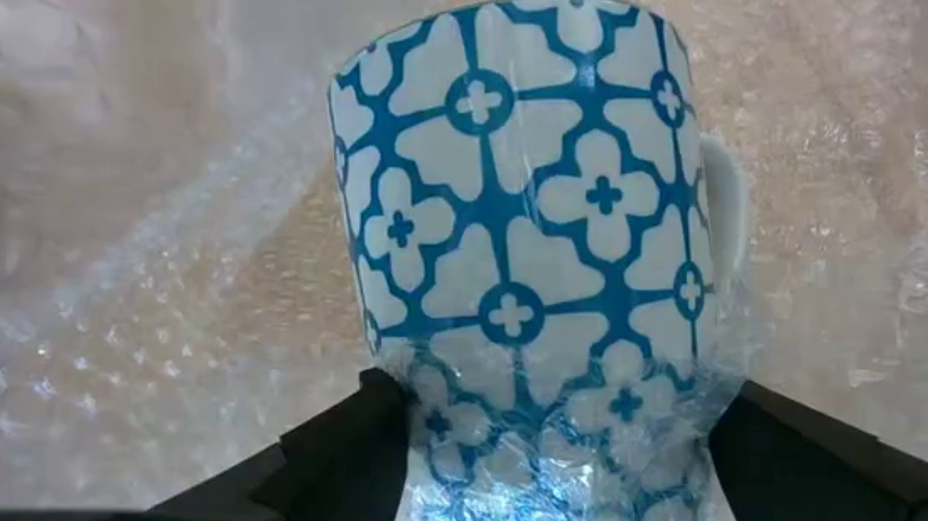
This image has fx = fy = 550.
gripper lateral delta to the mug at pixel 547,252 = left: 4mm
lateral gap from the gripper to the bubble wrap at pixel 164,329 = left: 110mm
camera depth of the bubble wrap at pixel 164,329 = 157mm
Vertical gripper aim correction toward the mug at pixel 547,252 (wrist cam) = up
